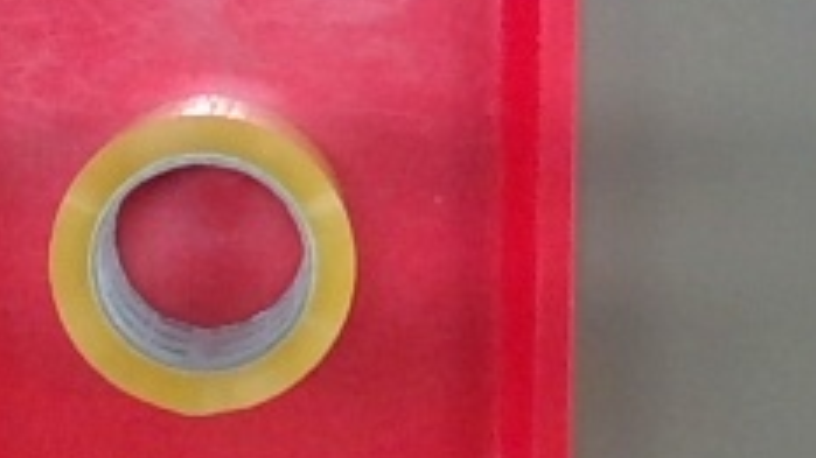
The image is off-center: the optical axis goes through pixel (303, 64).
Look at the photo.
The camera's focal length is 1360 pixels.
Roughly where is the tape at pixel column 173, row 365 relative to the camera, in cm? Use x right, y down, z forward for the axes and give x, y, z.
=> (-4.8, 11.1, 50.0)
